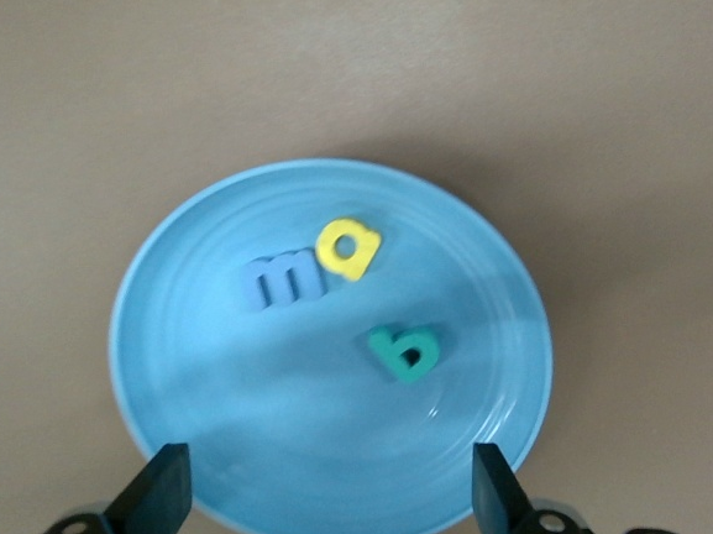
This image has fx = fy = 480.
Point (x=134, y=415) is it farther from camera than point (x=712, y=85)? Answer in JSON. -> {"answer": true}
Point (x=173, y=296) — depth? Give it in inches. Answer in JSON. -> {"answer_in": 9}
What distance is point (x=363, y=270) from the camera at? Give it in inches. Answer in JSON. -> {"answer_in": 8}
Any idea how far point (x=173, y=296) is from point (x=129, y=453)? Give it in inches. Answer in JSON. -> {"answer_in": 4}
